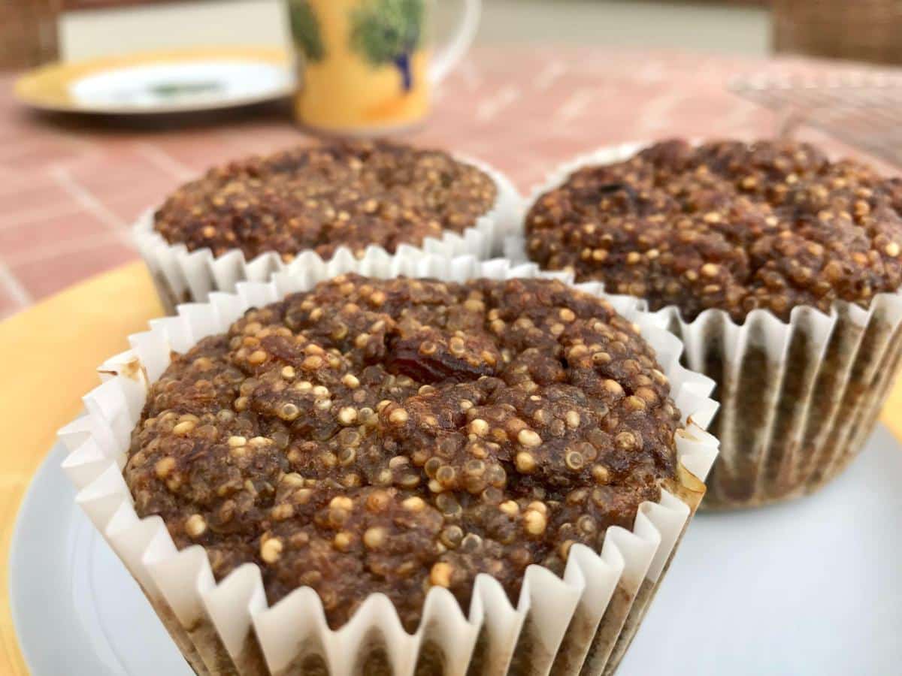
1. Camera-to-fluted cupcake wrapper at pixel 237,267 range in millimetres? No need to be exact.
Measured from the camera, the fluted cupcake wrapper at pixel 237,267 is 208 mm away.
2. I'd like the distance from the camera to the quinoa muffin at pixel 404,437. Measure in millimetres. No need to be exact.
The depth of the quinoa muffin at pixel 404,437 is 170 mm.
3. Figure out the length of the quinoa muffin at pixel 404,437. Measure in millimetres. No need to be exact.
The physical length of the quinoa muffin at pixel 404,437 comes to roughly 74 mm.
